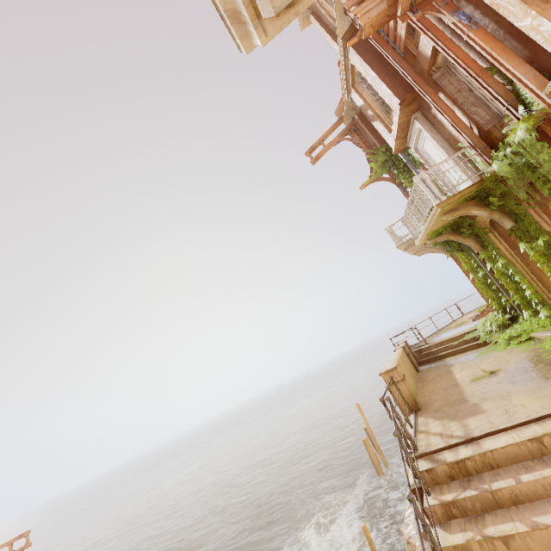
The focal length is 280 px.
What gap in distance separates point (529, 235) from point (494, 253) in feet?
6.45

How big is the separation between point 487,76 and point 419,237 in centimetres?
513

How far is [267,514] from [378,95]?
35081mm

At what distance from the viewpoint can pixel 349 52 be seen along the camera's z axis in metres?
11.0

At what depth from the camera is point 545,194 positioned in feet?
22.4

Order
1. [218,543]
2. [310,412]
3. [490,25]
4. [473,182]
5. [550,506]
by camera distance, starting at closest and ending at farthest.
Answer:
[550,506]
[490,25]
[473,182]
[218,543]
[310,412]

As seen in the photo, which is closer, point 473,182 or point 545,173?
point 545,173

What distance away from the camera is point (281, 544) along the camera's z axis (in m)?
20.9

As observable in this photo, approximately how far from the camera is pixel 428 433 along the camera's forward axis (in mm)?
5656

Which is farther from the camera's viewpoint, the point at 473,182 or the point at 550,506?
the point at 473,182

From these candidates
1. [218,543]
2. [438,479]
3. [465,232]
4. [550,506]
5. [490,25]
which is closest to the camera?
[550,506]

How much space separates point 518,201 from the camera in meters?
7.32

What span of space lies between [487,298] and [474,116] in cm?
742

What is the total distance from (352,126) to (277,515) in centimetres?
3275

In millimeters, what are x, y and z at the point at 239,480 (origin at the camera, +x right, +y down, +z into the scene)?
(-5589, 32118, 43094)

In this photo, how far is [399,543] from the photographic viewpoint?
50.8 feet

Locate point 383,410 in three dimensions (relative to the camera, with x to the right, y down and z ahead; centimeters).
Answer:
(1662, 2072, 4238)

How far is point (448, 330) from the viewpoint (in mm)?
15938

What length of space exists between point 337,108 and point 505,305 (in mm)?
12526

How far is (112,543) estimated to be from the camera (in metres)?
43.6

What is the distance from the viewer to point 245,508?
31.2m

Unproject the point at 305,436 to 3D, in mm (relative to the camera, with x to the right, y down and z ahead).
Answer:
(5471, 29578, 50750)

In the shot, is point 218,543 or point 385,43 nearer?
point 385,43
